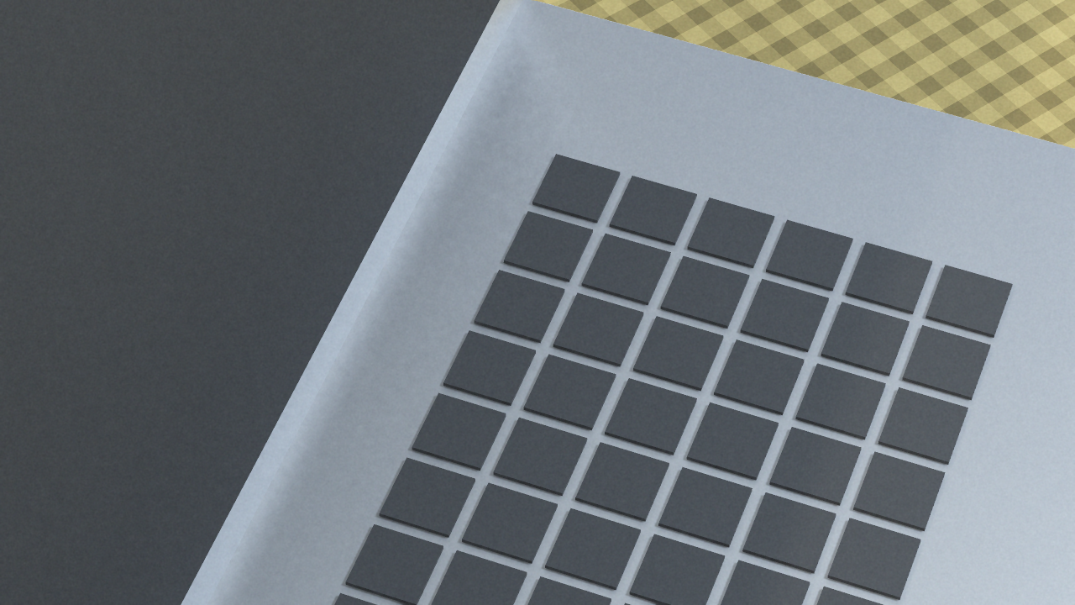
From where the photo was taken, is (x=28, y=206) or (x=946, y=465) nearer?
(x=28, y=206)

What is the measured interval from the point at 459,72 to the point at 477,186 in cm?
3.0

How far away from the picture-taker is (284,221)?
700mm

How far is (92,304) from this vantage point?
0.635 m

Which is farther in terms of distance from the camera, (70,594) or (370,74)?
(370,74)

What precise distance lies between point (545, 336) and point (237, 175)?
8.9 cm

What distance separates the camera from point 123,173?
641 millimetres

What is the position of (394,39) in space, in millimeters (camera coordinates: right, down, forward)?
(-33, -60, 738)

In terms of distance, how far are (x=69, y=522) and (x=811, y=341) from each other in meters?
0.184

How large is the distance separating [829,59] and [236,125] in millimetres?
185

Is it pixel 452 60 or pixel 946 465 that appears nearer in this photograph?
pixel 946 465

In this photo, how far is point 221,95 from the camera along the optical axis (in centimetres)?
67.2

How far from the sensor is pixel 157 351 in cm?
65.7

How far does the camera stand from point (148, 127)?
25.50 inches

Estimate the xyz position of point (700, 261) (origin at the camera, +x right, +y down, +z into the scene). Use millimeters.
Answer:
(37, -9, 744)

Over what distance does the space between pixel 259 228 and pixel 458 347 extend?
0.204 feet

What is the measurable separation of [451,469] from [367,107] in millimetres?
85

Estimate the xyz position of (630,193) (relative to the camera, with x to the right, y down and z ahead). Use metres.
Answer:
(0.022, -0.025, 0.757)

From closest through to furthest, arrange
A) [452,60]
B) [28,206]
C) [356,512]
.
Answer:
[28,206]
[356,512]
[452,60]

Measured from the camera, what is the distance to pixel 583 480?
0.705m

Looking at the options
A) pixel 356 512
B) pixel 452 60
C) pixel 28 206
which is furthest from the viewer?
pixel 452 60

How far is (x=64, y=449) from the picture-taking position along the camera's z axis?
0.630 meters

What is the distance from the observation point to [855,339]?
73.1cm
